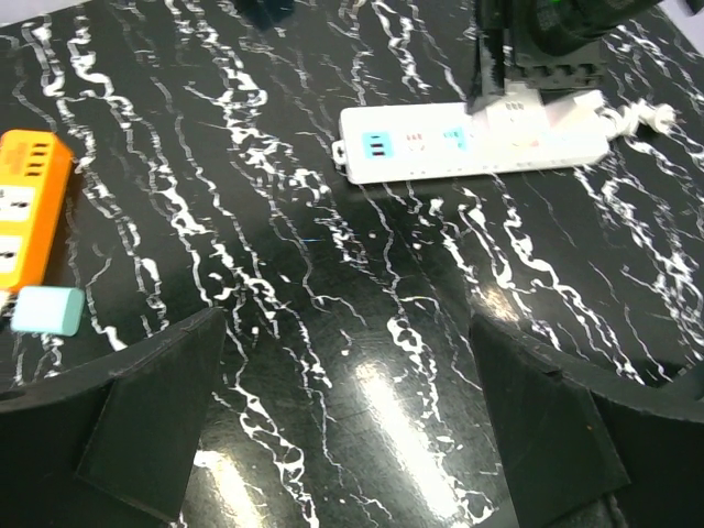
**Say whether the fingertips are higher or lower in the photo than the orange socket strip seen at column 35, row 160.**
lower

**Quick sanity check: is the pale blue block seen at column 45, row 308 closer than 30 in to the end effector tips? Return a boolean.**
true

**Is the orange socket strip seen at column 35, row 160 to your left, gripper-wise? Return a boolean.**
true

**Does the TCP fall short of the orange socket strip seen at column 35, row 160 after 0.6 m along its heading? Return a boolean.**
false

